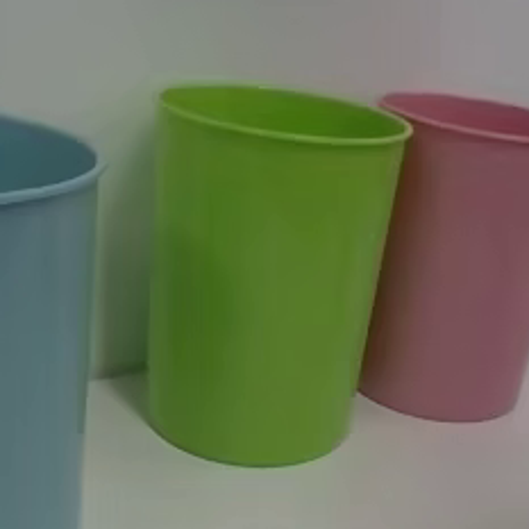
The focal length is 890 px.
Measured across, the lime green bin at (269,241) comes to 14 centimeters.
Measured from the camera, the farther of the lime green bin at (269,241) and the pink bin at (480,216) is the pink bin.
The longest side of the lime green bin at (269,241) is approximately 25 centimeters.
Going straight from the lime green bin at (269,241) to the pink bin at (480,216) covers 16 centimeters.
